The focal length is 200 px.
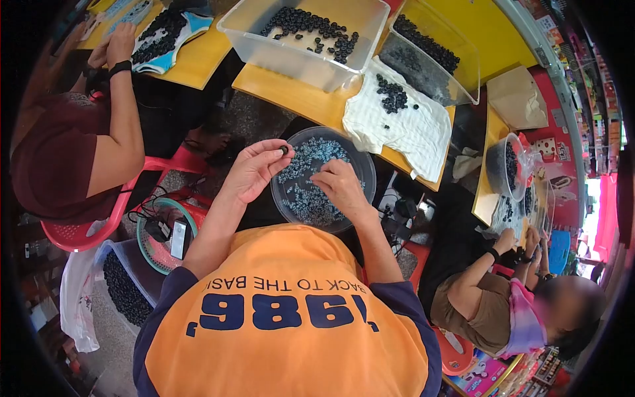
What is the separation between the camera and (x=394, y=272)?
0.401 metres

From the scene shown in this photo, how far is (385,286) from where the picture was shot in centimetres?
35.9

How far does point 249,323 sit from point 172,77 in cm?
49.7

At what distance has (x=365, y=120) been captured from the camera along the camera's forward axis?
45.2 cm

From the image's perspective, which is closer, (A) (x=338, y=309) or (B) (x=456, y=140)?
(A) (x=338, y=309)

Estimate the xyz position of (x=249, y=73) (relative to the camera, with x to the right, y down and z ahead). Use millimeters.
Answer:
(-169, -285, 393)

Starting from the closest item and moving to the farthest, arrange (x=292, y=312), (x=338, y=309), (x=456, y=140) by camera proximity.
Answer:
(x=292, y=312), (x=338, y=309), (x=456, y=140)

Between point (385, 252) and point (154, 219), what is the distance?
2.205 ft

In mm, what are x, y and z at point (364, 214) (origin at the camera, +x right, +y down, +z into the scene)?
(82, 36, 386)

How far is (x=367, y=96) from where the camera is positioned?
0.453 m

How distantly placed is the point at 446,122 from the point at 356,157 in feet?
1.017

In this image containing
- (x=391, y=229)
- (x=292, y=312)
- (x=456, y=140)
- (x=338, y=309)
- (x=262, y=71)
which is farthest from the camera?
(x=456, y=140)

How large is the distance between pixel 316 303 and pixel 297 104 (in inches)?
15.42

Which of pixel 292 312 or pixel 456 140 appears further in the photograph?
pixel 456 140

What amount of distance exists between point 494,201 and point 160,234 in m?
1.142

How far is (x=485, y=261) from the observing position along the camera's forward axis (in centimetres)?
48.8

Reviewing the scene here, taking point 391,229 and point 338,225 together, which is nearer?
point 338,225

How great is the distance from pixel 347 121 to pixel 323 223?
241 millimetres

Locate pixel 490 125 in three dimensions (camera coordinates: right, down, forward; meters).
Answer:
(0.633, -0.264, 0.537)

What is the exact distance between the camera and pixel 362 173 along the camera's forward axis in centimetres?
49.5

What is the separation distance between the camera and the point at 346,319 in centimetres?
21.0

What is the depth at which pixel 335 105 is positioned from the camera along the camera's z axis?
43.8cm

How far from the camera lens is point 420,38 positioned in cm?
48.0
